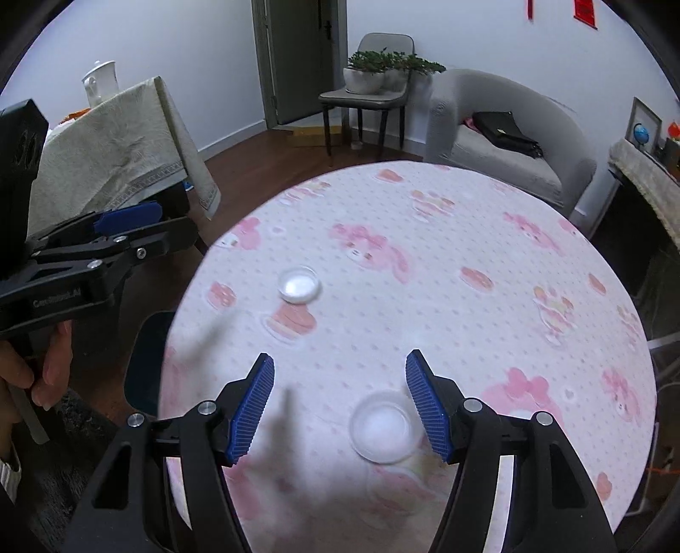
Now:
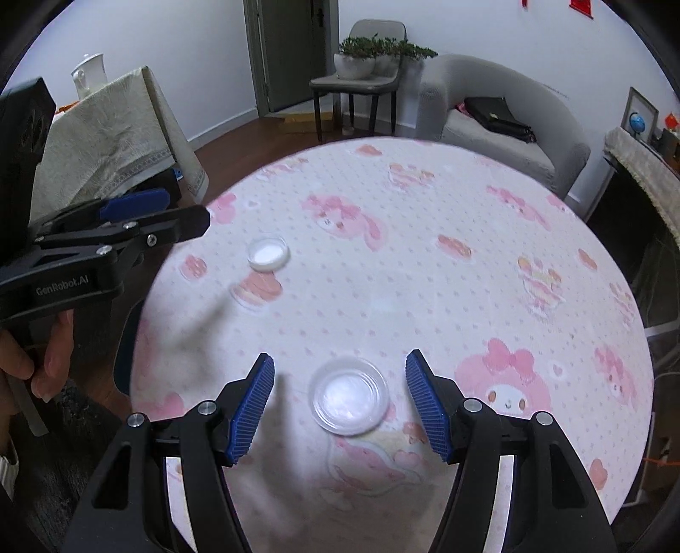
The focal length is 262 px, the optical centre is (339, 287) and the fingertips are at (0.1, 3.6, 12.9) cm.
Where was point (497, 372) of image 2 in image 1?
[515, 399]
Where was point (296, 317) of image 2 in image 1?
[332, 352]
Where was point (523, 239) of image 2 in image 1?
[538, 268]
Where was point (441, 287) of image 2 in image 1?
[466, 320]
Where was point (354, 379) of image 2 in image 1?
[390, 412]
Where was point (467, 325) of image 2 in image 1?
[490, 356]
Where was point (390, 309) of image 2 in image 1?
[420, 342]
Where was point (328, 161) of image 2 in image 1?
[351, 186]
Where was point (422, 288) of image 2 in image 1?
[449, 320]
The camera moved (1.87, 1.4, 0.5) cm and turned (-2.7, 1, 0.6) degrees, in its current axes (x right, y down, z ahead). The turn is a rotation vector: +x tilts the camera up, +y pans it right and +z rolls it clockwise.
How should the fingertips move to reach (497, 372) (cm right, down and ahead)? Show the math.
In image 1: (515, 399)
Lens distortion: too large to triangulate
Depth by eye ~ 12.9 cm
Right of the camera ~ 9.4 cm
Down from the camera ~ 5.1 cm
From the fingertips = (right, down, depth) - fingertips = (9.4, 5.1, 12.9) - (0.1, 3.6, 12.9) = (9.3, 1.5, 0.0) cm
Between the fingers? no
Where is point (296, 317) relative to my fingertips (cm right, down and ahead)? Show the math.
In image 1: (332, 352)
Lens distortion: small
Without the rotation = (332, 352) rotated by (2.7, -1, -0.6) degrees = (328, 339)
Disparity in x = 328 - 296 = 32 px
Pixels from centre = 328 - 339 = -11 px
Depth = (focal length * move right - pixels from centre * move ahead) / disparity = (262 * 1.87 - (-11) * 0.5) / 32 = (489.94 - (-5.5)) / 32 = 495.44 / 32 = 15.5 cm
Right of the camera = (x - centre x) * depth / focal length = (296 - 339) * 15.5 / 262 = -2.5 cm
Down from the camera = (y - centre y) * depth / focal length = (317 - 287) * 15.5 / 262 = 1.8 cm
From the fingertips = (right, down, depth) - fingertips = (-2.5, 1.8, 15.5) - (0.1, 3.6, 12.9) = (-2.6, -1.8, 2.6) cm
Between the fingers? no
